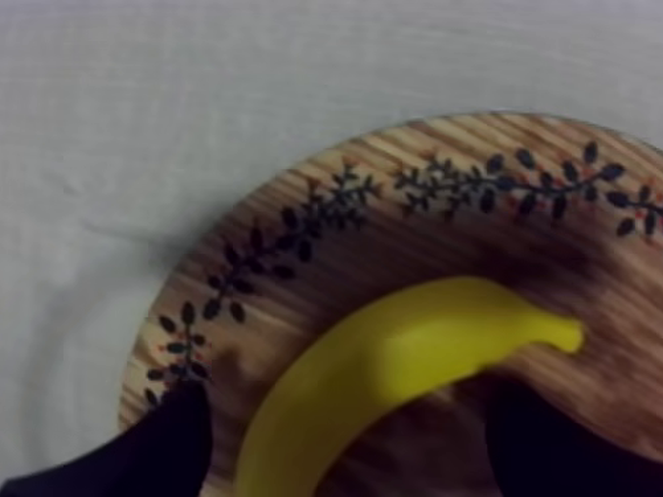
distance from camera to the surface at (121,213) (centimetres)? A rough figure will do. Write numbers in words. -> Twenty centimetres
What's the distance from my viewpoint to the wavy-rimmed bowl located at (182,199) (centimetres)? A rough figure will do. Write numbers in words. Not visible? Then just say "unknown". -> unknown
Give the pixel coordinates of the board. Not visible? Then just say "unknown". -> (635,331)
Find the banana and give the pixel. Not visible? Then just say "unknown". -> (397,365)
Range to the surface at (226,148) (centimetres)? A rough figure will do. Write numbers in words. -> Nineteen centimetres
